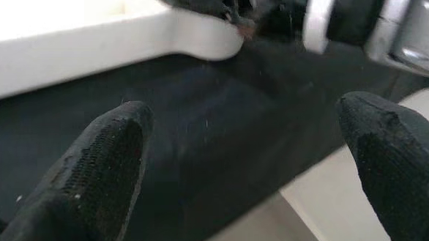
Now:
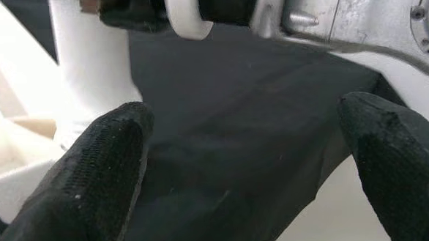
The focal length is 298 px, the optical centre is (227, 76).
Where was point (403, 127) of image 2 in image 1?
on the gripper
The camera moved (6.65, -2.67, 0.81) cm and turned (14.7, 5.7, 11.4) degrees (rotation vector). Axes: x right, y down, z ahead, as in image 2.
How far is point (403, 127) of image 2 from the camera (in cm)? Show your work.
In image 1: it moves with the camera, so can't triangulate
Depth by eye: about 7.0 cm
